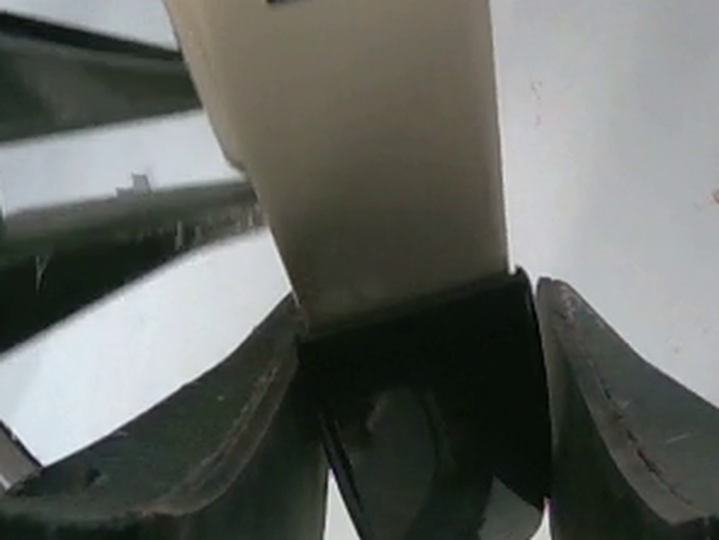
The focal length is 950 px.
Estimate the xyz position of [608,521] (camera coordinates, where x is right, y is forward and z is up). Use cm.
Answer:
(2.2, 8.2, -2.2)

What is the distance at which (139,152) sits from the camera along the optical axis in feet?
1.421

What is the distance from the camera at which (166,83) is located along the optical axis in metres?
0.169

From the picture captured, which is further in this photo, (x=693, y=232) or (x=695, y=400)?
(x=693, y=232)

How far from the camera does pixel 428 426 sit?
4.73 inches

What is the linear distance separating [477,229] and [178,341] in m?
0.313

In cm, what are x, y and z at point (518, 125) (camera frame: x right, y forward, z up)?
(5.2, 30.4, 4.7)

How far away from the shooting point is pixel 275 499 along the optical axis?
9.5cm

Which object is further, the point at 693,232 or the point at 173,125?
the point at 173,125

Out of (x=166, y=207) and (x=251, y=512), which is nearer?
(x=251, y=512)

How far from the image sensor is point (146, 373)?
42.8cm

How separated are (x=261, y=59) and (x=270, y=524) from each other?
0.148 ft

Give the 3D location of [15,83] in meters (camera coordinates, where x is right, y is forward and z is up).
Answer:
(-0.055, 0.156, 0.030)

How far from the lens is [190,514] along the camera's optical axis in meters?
0.066

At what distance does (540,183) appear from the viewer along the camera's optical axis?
29.8cm

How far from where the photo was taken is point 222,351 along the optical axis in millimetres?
396

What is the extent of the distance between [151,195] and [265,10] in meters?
0.091

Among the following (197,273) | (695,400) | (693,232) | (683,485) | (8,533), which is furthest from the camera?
(197,273)

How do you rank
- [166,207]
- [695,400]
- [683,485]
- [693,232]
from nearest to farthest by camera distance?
[683,485], [695,400], [166,207], [693,232]

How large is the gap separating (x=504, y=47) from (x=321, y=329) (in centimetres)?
21.2

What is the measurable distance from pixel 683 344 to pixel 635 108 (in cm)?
7.1

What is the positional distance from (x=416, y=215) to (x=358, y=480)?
3.4cm

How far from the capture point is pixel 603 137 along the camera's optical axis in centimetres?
28.4
